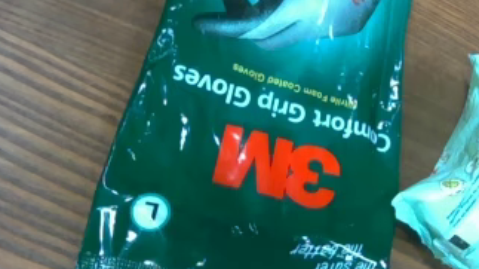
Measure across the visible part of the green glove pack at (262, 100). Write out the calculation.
Real span ≈ 13.1 cm
Edges: (138, 80), (399, 122)
Apparent span = √((399 - 138)² + (122 - 80)²) = 264 px
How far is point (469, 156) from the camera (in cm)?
25.6
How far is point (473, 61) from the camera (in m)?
0.282
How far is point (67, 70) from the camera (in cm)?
21.4
